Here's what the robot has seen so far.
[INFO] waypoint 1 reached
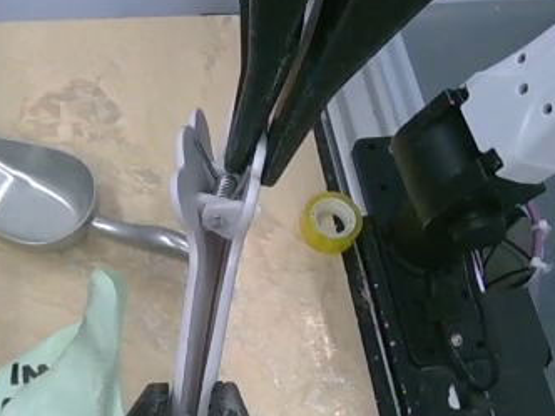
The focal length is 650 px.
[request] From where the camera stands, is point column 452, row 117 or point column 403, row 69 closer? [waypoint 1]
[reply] Comparing point column 452, row 117 with point column 403, row 69, the nearer to the camera is point column 452, row 117.
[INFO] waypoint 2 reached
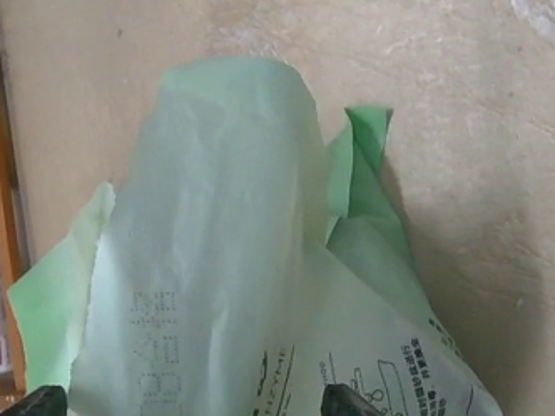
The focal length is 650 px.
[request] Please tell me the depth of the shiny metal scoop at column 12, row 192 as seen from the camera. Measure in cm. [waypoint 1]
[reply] From where the picture was taken, the shiny metal scoop at column 12, row 192 is about 48.9 cm away.
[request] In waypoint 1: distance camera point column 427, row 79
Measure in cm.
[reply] The photo places point column 427, row 79 at a depth of 62.7 cm.
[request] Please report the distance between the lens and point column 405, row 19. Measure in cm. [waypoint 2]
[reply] The camera is separated from point column 405, row 19 by 28.4 cm.
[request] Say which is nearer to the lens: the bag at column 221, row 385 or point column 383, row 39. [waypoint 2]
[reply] Between the bag at column 221, row 385 and point column 383, row 39, the one closer to the camera is the bag at column 221, row 385.
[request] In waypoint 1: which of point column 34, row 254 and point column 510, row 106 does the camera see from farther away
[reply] When point column 34, row 254 and point column 510, row 106 are compared by camera distance, the farther is point column 34, row 254.
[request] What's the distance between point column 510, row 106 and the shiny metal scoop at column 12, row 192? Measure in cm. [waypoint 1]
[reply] In the real scene, point column 510, row 106 and the shiny metal scoop at column 12, row 192 are separated by 35.2 cm, point to point.
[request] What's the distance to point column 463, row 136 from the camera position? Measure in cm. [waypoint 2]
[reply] Looking through the camera, point column 463, row 136 is about 27.1 cm away.
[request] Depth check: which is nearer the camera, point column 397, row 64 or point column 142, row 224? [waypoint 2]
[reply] Of point column 397, row 64 and point column 142, row 224, the one in front from the camera's view is point column 142, row 224.
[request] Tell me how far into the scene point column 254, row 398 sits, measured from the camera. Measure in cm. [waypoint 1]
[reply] Point column 254, row 398 appears at a camera distance of 45.1 cm.
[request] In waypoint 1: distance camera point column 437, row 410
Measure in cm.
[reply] Seen from the camera, point column 437, row 410 lies at a depth of 46.7 cm.
